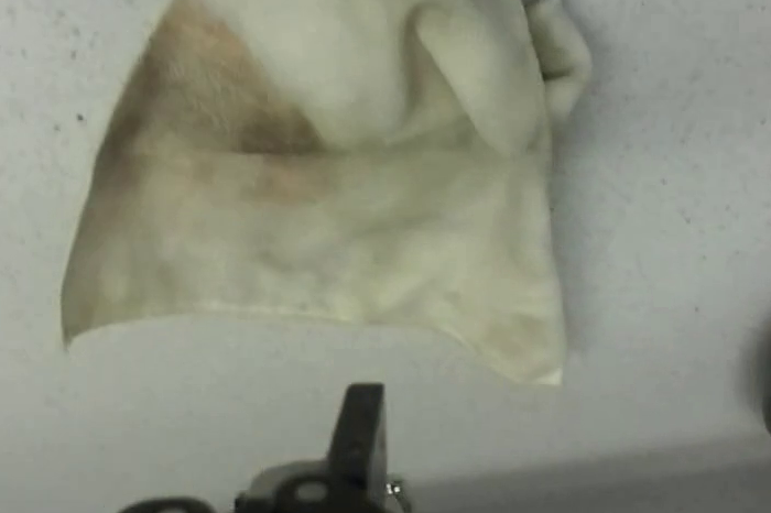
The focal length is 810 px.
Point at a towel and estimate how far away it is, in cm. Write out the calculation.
Position in the image: (319, 174)
Edges: (115, 111), (551, 148)
Apparent size = sqrt((551 - 115)**2 + (148 - 111)**2) = 438 px
Real size ~ 19.0 cm
Depth = focal length * real size / apparent size = 810 * 19.0 / 438 = 35.1 cm
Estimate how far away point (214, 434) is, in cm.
52.2
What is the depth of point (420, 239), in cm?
41.4
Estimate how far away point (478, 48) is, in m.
0.332
